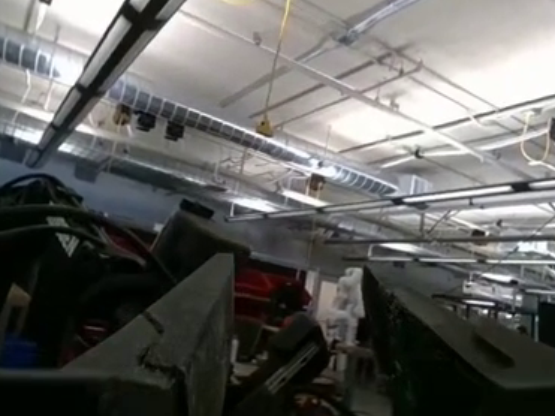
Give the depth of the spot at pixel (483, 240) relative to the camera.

about 559.3 cm

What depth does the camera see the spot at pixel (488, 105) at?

about 375.4 cm

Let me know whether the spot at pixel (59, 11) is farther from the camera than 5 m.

no

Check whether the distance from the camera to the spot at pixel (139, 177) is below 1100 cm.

yes

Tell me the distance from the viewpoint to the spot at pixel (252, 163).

about 526.2 cm

